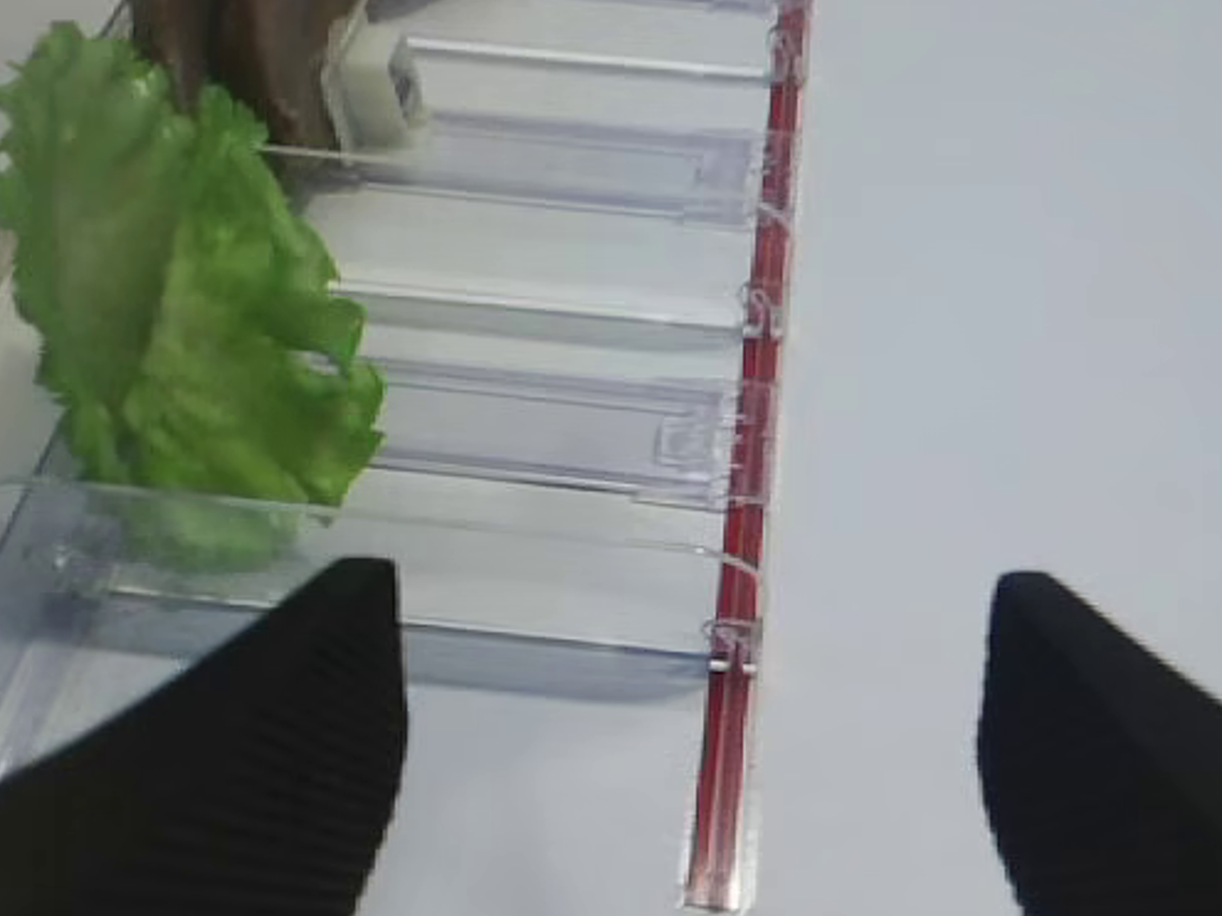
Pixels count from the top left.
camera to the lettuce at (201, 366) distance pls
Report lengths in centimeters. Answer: 28.0 cm
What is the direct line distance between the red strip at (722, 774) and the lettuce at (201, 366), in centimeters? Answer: 15.3 cm
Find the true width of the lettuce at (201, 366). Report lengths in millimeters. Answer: 61 mm
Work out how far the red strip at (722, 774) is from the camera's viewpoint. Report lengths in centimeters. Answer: 28.1 cm
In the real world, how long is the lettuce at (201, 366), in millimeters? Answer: 113 mm
